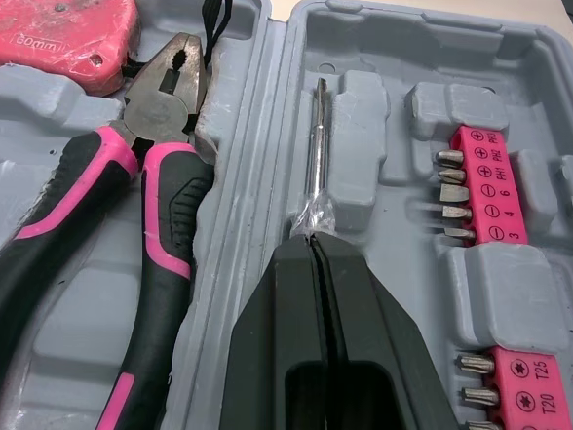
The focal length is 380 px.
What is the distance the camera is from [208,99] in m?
0.14

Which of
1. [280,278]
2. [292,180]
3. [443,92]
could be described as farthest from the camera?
[443,92]

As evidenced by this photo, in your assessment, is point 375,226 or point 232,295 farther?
point 375,226

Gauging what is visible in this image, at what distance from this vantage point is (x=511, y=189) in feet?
0.41

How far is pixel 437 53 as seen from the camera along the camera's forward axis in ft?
0.54

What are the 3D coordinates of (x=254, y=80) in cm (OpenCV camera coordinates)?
(-1.2, -5.1, 14.3)

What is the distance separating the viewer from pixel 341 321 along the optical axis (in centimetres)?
6.3

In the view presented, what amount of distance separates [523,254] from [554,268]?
2.4cm

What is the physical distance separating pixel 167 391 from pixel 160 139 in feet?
0.25

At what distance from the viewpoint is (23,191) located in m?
0.12

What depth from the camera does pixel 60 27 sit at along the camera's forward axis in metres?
0.14

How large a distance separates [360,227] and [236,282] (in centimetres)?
4.2

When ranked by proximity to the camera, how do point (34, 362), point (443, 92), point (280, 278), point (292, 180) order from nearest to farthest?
point (280, 278), point (34, 362), point (292, 180), point (443, 92)

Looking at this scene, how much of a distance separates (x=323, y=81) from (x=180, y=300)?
0.10 meters

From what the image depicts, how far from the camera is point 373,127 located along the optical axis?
0.14 meters

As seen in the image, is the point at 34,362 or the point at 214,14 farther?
the point at 214,14

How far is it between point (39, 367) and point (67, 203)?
0.04 meters

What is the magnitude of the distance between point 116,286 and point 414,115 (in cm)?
11.7

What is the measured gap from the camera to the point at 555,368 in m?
0.10

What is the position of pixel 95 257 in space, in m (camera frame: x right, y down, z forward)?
(-0.057, 0.013, 0.111)

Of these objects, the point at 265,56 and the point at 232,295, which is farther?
the point at 265,56

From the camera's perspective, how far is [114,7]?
0.15 metres

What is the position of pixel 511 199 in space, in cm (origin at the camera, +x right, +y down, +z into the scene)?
(7.3, -0.5, 12.4)
